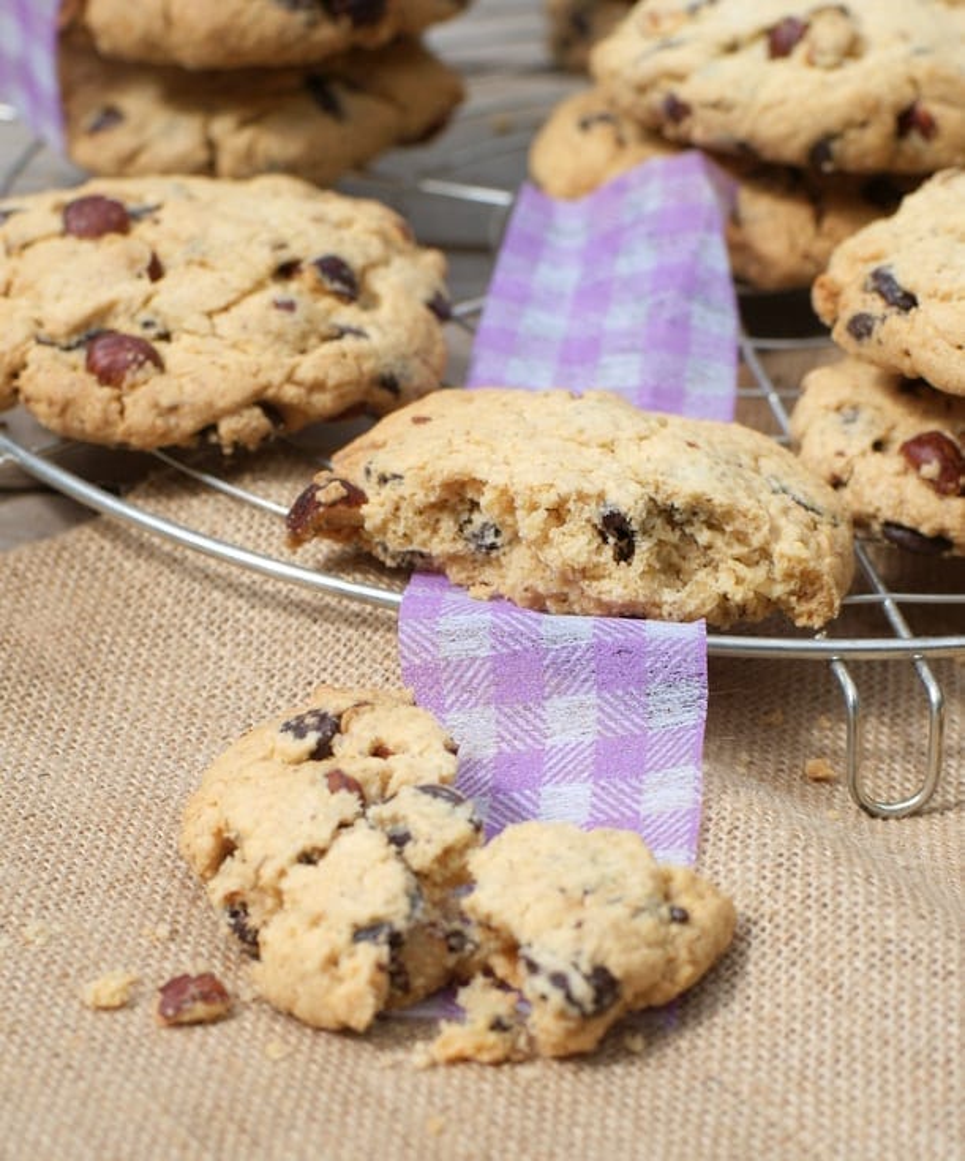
Give the depth of the cookie crumb located at (193, 1000) relative to the camera.
Seen from the camera, the cookie crumb located at (193, 1000) lies at a depth of 11.4 in.
Guess how far the cookie crumb pile located at (431, 891) is from the lens.
The distance from the camera to the cookie crumb pile located at (431, 891) is 11.6 in.
Give me the depth of pixel (762, 280).
Along the camera's viewing axis, pixel (762, 280) is 16.9 in out.
Depth of the cookie located at (586, 507) from the viewer?
The range from the camera to the cookie located at (586, 507) is 12.8 in.
